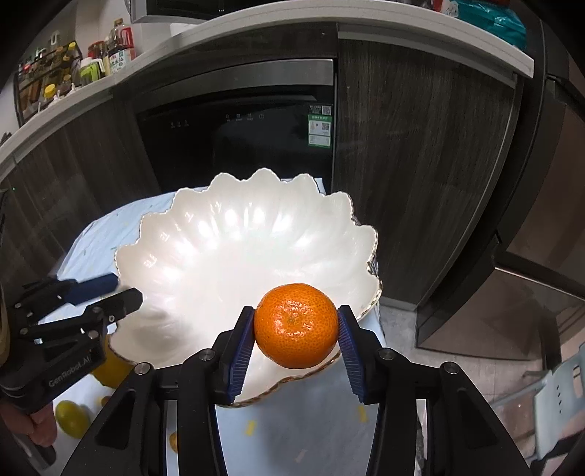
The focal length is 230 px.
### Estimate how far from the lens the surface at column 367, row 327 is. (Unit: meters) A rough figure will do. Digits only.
0.20

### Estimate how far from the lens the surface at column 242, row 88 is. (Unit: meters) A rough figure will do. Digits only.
0.35

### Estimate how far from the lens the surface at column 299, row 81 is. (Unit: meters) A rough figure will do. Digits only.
0.31

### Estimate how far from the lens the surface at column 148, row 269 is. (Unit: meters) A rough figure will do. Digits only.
0.24

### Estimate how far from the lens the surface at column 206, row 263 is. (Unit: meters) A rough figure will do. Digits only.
0.27

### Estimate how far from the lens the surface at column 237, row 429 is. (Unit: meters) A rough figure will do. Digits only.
0.15

